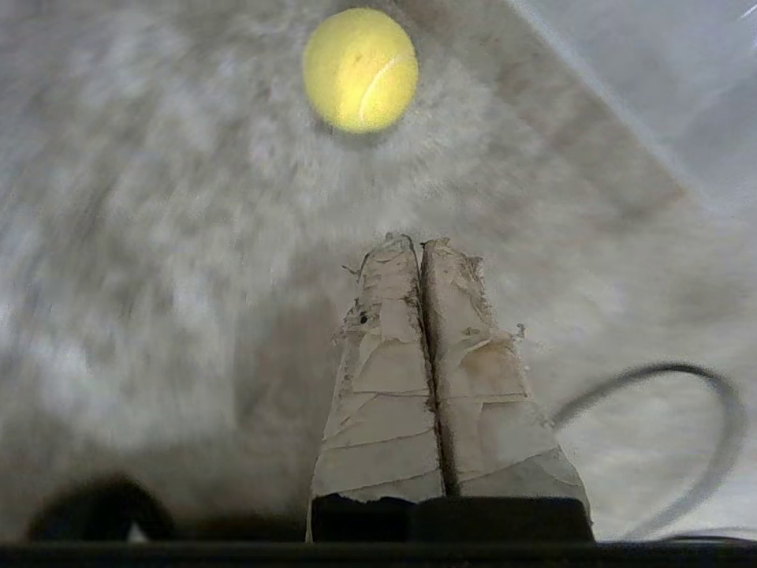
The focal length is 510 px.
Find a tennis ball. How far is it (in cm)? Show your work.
Position in the image: (359, 68)
Edge pixels: (302, 74), (419, 67)
Span in pixels = sqrt((419 - 302)^2 + (74 - 67)^2) = 117 px
Actual span: about 6.4 cm
Depth = focal length * actual span / span in pixels = 510 * 6.4 / 117 = 27.9 cm
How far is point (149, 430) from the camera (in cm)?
46.9
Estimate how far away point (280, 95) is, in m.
0.33
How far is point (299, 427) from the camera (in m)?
0.47
